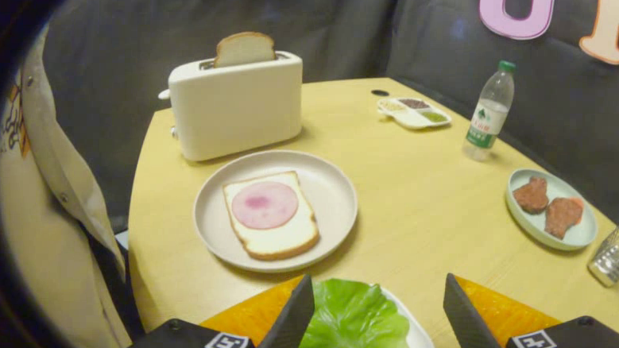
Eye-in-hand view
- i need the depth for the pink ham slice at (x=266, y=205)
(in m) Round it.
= 0.31
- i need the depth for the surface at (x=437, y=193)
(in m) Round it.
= 0.37
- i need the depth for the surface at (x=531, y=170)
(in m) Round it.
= 0.35
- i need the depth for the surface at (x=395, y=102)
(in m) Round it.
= 0.62
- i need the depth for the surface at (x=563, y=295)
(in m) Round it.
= 0.18
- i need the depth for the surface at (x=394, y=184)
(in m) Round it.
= 0.40
